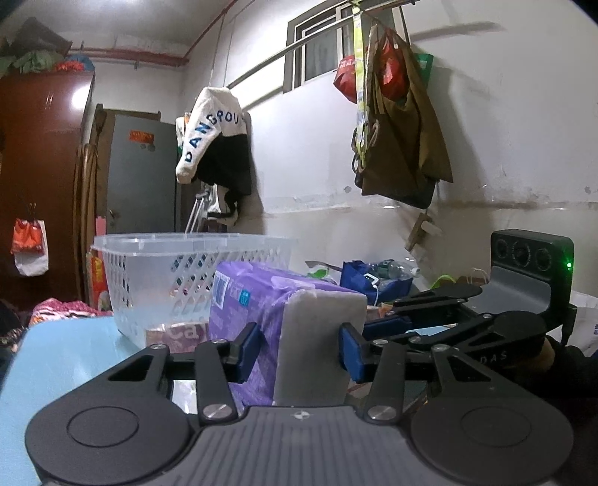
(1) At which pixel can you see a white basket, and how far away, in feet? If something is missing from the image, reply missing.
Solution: <157, 276>, 0.9ft
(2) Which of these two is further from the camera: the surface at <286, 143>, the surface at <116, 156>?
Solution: the surface at <116, 156>
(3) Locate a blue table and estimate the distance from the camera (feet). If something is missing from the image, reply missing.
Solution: <71, 359>, 0.7ft
